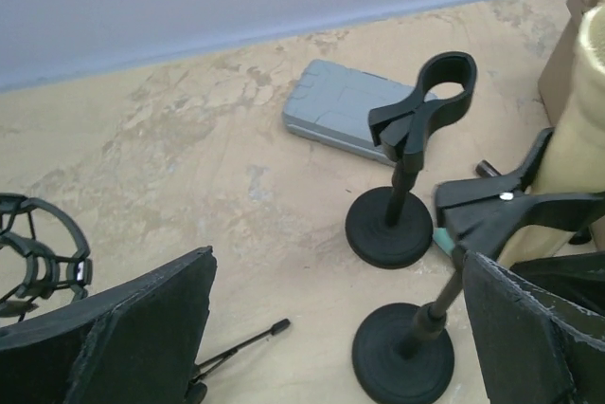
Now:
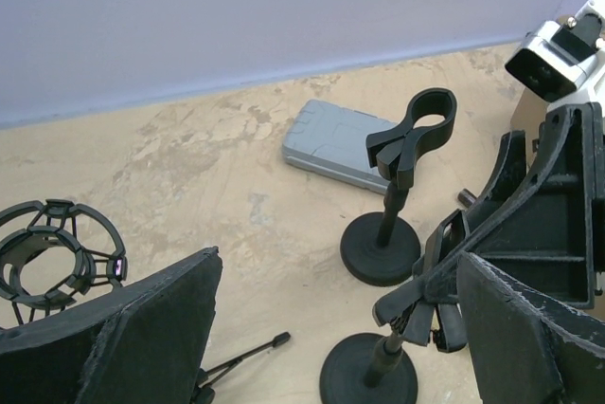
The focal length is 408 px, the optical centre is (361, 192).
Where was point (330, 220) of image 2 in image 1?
[335, 195]
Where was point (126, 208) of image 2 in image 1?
[117, 182]
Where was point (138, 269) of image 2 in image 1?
[130, 249]
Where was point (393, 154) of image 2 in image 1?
[399, 133]
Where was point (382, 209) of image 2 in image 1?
[390, 185]
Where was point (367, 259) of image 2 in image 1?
[374, 239]
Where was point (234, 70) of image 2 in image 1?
[231, 26]
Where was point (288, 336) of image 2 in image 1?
[287, 323]
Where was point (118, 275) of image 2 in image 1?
[80, 280]
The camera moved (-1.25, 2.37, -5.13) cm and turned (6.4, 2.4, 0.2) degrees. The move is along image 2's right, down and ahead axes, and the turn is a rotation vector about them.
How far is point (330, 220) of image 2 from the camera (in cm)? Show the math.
Same point in image 1: (335, 195)
Lens distortion: small
With the camera's turn undone = (335, 195) rotated by (-6.4, -2.4, -0.2) degrees = (318, 241)
Disparity in y = 241 - 220 = 21 px
Pixels from centre = 241 - 192 = 49 px
Depth = (focal length · move down - pixels from centre · move ahead) / disparity = (408 · 2.37 - 49 · (-5.13)) / 21 = (966.96 - (-251.37)) / 21 = 1218.33 / 21 = 58.0 cm
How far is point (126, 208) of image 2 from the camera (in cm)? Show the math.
Same point in image 1: (117, 182)
Lens distortion: small
With the camera's turn undone = (117, 182) rotated by (-6.4, -2.4, -0.2) degrees = (92, 229)
Disparity in x = 92 - 126 = -34 px
Pixels from centre = 92 - 361 = -269 px
Depth = (focal length · move right - pixels from centre · move ahead) / disparity = (408 · (-1.25) - (-269) · (-5.13)) / (-34) = (-510 - 1379.97) / (-34) = -1889.97 / (-34) = 55.6 cm
